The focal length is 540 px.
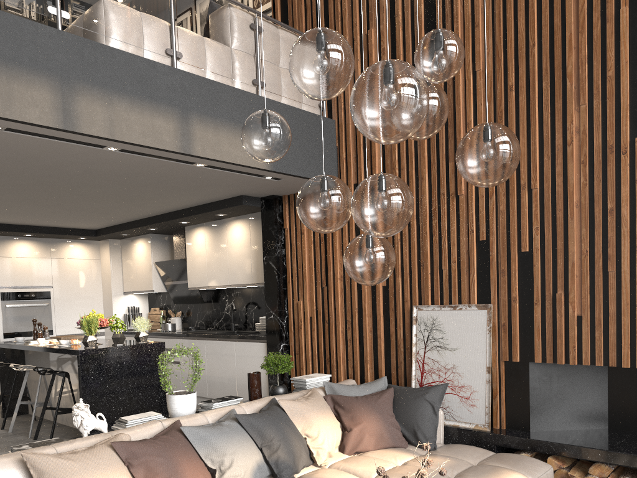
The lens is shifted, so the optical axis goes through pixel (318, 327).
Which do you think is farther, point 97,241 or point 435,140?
point 97,241

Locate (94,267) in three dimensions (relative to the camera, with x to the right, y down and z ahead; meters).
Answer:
(-3.43, -0.92, 8.35)

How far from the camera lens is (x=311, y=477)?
355cm

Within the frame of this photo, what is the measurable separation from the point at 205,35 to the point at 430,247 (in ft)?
8.06

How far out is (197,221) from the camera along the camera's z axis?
22.2ft

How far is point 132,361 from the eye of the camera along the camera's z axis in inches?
213

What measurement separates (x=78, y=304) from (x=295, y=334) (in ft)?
13.5

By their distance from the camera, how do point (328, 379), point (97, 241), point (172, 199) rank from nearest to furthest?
point (328, 379), point (172, 199), point (97, 241)

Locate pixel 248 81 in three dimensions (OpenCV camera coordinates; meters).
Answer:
(-0.58, -2.05, 4.53)

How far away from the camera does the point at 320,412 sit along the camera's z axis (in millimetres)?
4010

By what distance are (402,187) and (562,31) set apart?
9.25 feet

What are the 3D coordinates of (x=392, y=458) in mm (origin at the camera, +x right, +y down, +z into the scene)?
(528, 935, 3898)

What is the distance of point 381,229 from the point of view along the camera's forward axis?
201cm

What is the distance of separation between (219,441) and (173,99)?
2446 millimetres

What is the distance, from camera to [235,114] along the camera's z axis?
4335mm

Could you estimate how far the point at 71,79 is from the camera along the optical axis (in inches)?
133

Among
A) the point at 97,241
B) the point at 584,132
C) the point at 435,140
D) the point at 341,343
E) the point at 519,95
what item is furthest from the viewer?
the point at 97,241

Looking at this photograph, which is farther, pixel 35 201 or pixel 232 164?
pixel 35 201

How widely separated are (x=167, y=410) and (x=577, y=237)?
4.17 m

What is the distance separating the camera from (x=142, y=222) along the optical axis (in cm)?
701

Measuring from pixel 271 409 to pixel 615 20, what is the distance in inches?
137

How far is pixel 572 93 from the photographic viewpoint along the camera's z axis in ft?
12.4

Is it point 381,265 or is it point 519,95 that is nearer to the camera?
point 381,265
